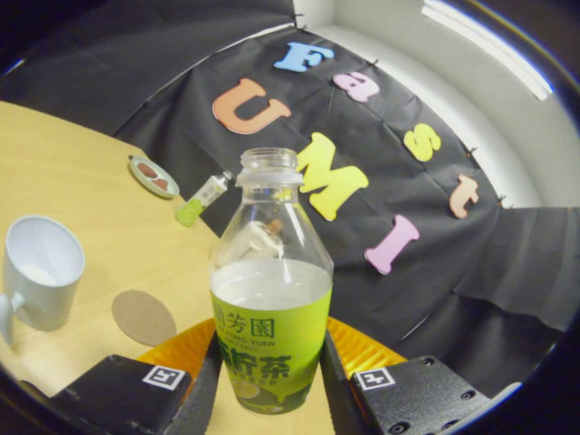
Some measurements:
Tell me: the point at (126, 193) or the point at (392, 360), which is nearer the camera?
the point at (392, 360)

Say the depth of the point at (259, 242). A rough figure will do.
4 inches

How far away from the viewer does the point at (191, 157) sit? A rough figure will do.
32 inches

